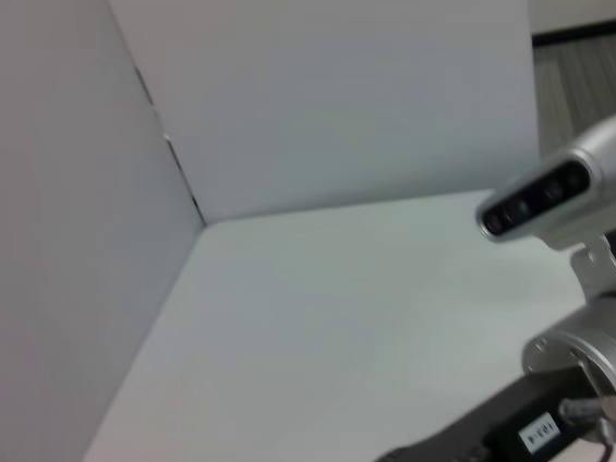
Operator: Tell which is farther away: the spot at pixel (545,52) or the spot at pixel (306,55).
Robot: spot at pixel (545,52)
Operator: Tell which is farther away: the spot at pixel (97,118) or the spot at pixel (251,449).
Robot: spot at pixel (97,118)
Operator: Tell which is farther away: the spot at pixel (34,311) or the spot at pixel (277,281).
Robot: spot at pixel (277,281)
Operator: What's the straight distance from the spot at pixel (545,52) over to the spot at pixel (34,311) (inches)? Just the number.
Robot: 77.6
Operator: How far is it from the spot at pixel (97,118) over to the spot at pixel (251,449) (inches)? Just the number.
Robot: 13.7
